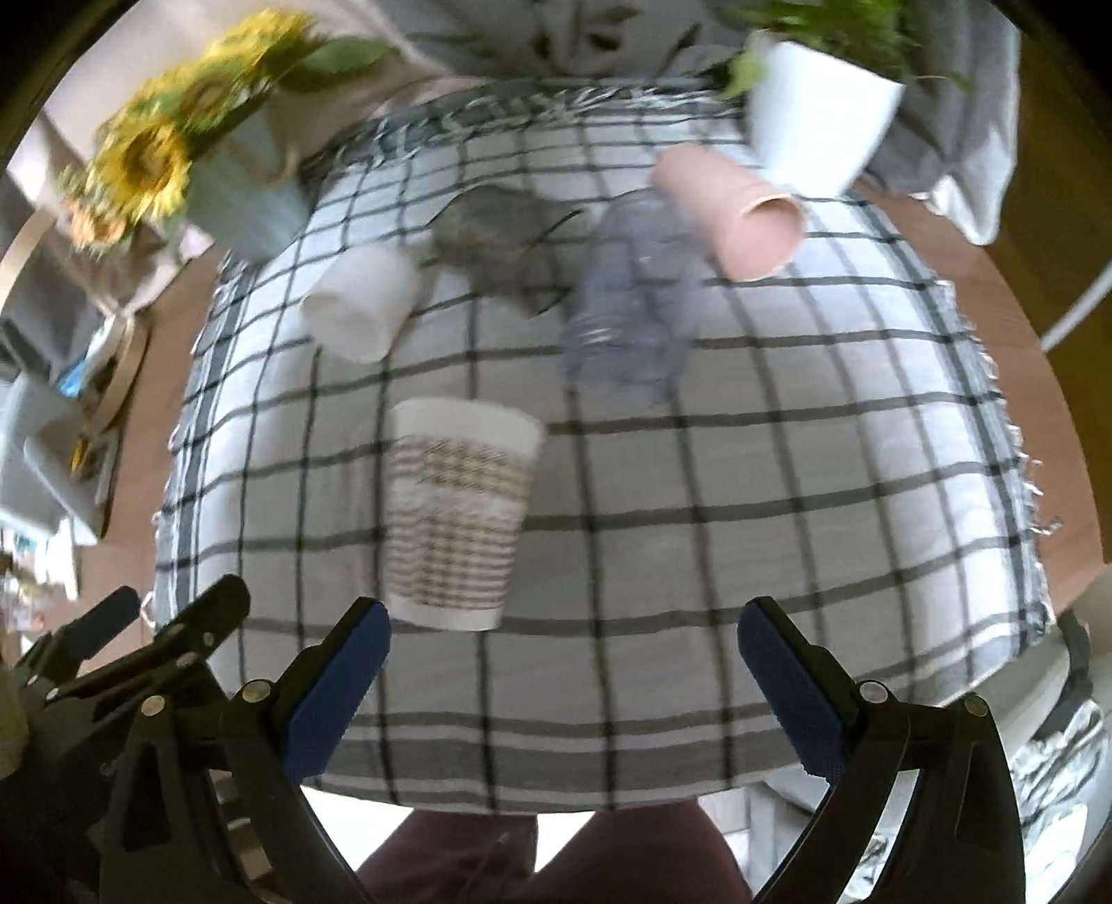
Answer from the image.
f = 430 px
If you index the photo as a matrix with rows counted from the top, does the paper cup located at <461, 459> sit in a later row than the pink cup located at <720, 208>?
yes
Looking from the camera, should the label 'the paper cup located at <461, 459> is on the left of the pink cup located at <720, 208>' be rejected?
no
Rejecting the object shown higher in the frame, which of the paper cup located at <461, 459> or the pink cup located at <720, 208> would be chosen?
the paper cup
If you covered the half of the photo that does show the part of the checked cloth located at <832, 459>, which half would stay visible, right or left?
left
